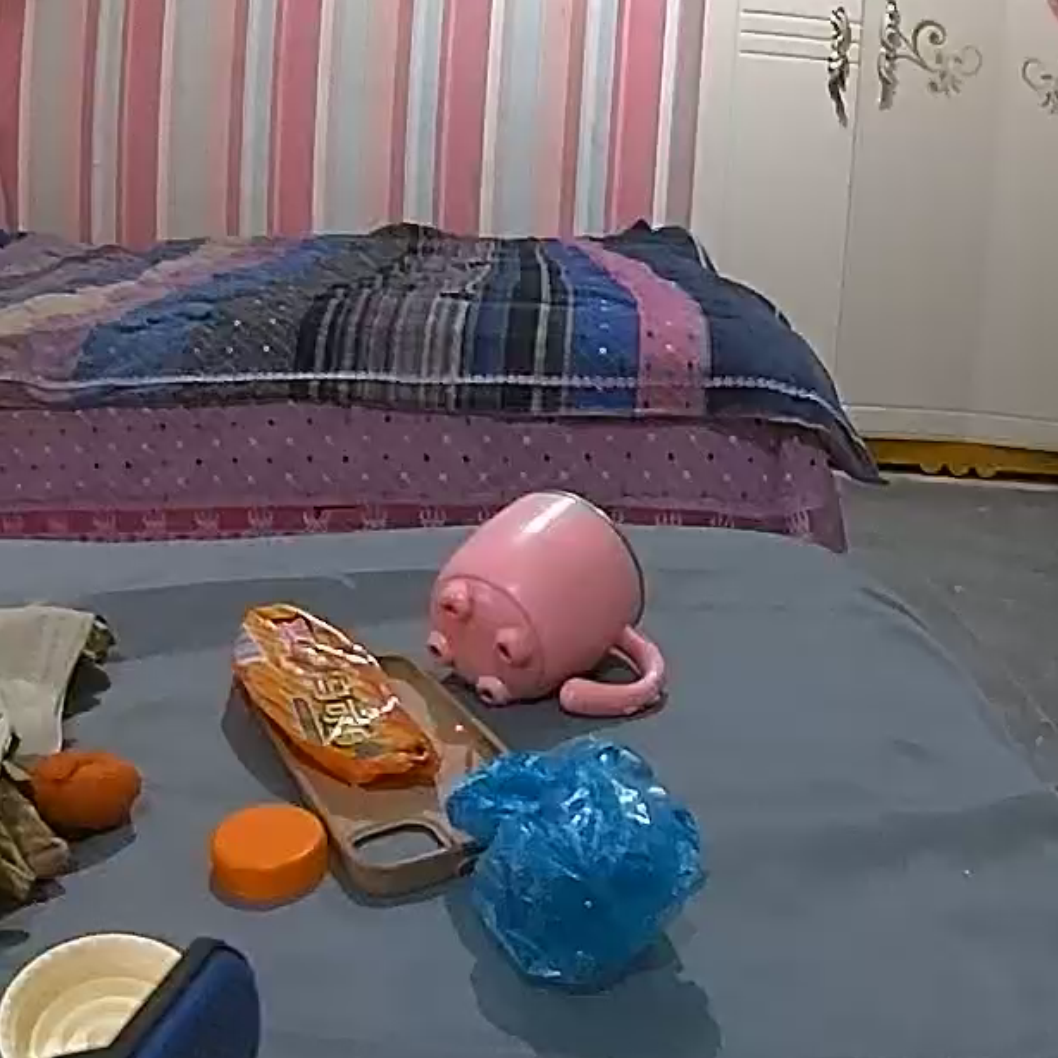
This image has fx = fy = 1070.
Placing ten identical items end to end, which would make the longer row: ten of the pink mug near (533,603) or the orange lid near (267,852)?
the pink mug
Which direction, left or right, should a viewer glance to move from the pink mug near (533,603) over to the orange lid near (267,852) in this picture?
left
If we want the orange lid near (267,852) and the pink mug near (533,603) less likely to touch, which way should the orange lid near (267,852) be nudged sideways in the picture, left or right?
left
